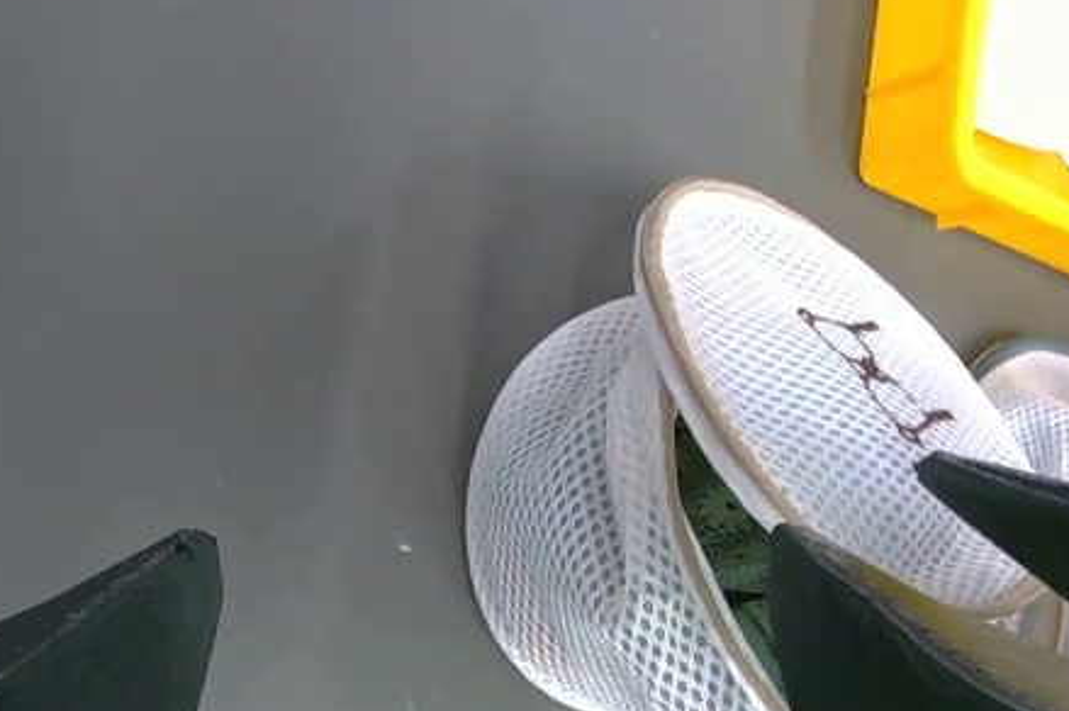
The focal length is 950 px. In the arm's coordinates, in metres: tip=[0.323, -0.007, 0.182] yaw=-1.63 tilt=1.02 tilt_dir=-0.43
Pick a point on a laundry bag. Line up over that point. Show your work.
Laundry bag: at (765, 354)
Going straight down, the gripper lands at: (220, 513)
Error right in the picture ≈ 0.116 m
Error up in the picture ≈ 0.044 m
Picture right, in the arm's axes = (cos(yaw), sin(yaw)) = (cos(-1.63), sin(-1.63)) = (-0.059, -0.998)
Picture up, in the arm's axes = (-sin(yaw), cos(yaw)) = (0.998, -0.059)
Move = error right * picture right + error up * picture up = 0.116 * (-0.059, -0.998) + 0.044 * (0.998, -0.059) = (0.037, -0.118) m
Target = tip + move = (0.323, -0.007) + (0.037, -0.118) = (0.360, -0.125) m
Distance to move = sqrt(0.037^2 + (-0.118)^2) = 0.124 m
Already lined up (within 0.02 m)? 0.124 >= 0.02, so no
